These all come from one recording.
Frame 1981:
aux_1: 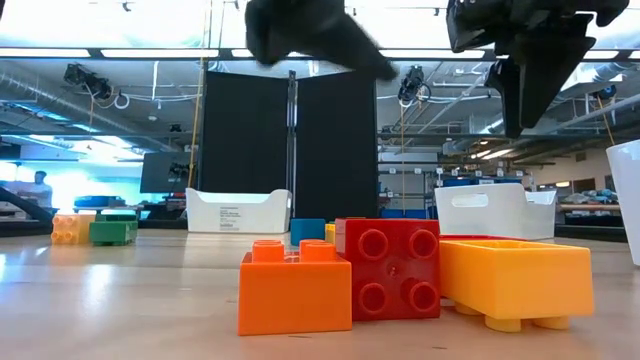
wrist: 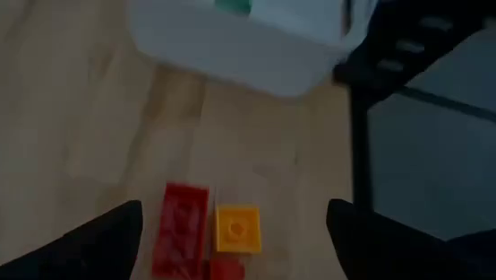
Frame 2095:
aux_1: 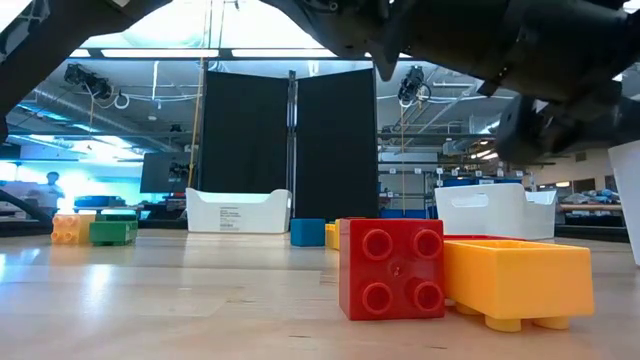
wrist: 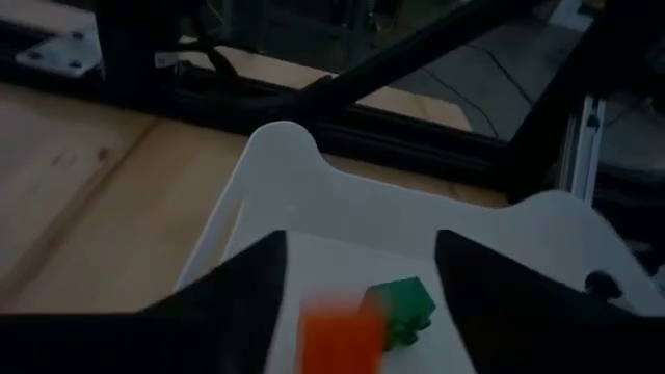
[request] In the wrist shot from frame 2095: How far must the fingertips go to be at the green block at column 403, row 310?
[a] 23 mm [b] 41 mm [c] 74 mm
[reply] c
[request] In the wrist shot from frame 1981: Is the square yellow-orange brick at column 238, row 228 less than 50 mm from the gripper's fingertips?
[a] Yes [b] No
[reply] b
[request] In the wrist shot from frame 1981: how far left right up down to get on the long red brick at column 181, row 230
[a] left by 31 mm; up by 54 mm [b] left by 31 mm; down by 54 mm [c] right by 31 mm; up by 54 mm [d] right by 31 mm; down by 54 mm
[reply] b
